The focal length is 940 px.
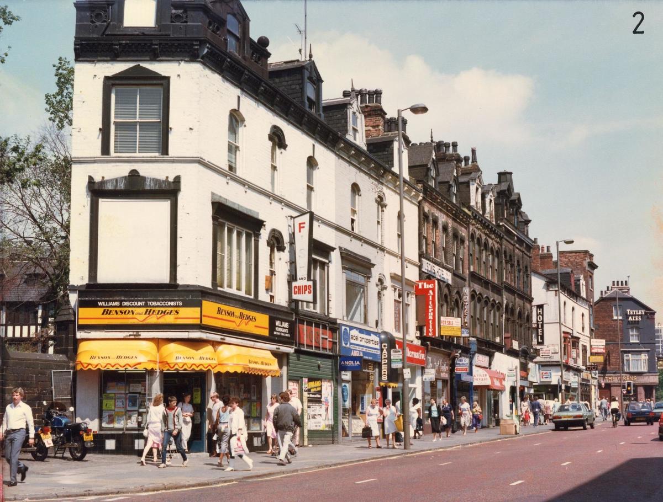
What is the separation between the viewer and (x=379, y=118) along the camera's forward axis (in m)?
47.7

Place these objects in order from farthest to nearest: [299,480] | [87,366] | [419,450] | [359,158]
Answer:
[359,158] → [419,450] → [87,366] → [299,480]

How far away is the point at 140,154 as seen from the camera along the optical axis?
88.2 ft

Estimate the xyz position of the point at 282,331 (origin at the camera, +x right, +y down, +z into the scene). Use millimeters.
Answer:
(-1632, 2702, 31406)

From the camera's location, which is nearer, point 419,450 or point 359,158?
point 419,450

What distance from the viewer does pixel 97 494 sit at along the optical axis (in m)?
17.0

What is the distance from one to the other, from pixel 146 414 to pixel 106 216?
5.65 m

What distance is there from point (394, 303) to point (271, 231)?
1308 centimetres

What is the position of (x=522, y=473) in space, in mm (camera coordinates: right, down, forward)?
(4096, 4784, 20188)

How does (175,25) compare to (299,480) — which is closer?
(299,480)

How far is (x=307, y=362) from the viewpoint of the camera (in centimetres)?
3381

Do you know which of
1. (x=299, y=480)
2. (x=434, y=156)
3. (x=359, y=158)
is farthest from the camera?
(x=434, y=156)

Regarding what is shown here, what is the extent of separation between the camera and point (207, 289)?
2672 centimetres

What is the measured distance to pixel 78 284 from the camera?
26.3m

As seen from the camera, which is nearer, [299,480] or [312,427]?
[299,480]

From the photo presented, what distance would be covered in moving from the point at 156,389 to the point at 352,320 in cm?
1401

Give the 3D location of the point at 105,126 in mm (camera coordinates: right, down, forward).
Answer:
(-6455, -3563, 26906)

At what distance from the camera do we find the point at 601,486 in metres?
17.2

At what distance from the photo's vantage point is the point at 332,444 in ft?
115

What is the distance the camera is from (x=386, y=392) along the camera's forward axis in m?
41.5

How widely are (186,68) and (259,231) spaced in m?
6.01

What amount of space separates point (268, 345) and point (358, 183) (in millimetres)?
11438

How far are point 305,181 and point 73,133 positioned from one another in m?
9.99
